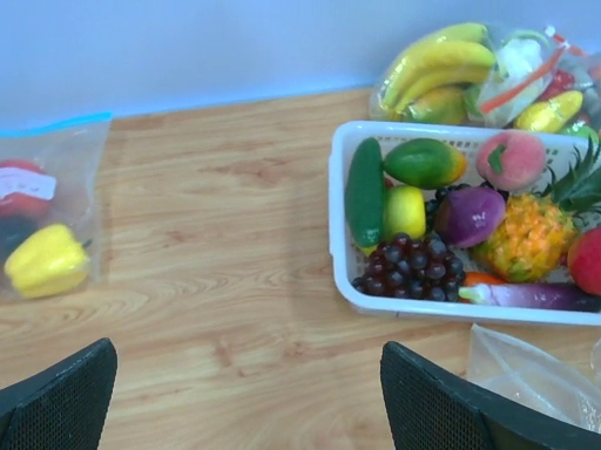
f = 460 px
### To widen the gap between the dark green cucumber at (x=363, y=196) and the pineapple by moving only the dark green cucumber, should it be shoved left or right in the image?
left

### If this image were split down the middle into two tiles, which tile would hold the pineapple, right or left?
right

